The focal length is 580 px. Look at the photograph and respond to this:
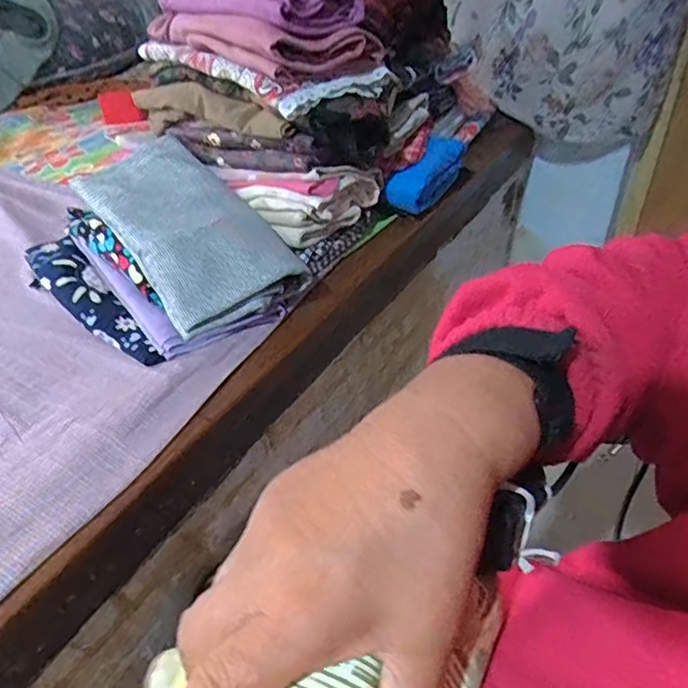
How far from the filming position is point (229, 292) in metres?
0.602

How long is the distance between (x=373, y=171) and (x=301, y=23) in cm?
21.8

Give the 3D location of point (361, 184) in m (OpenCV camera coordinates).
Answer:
(0.024, -0.212, 0.765)

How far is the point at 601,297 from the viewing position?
0.287 m

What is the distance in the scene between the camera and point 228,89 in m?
0.732

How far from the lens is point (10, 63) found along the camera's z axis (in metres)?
1.428

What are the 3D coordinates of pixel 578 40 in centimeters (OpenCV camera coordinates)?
(54.5, -70.4, 133.9)

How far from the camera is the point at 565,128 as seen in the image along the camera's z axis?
1307 millimetres

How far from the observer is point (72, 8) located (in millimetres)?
1636

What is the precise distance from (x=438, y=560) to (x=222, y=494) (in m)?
0.572

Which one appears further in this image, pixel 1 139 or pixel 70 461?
pixel 1 139

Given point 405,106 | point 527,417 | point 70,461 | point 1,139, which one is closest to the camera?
point 527,417

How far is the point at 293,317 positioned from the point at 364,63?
1.115ft

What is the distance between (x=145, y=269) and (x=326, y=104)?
283 mm

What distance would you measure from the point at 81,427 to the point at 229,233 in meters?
0.256

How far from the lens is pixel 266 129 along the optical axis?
2.347 ft

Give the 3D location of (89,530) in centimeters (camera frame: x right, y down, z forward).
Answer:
(-20.5, 15.0, 46.4)

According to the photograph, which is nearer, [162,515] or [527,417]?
[527,417]

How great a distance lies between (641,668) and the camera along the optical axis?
21.0 cm

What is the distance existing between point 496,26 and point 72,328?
4.226 ft

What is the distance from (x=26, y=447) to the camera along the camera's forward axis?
20.00 inches

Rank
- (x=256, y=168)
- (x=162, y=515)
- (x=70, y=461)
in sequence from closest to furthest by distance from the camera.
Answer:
(x=70, y=461)
(x=162, y=515)
(x=256, y=168)

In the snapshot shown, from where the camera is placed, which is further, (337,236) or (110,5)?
(110,5)
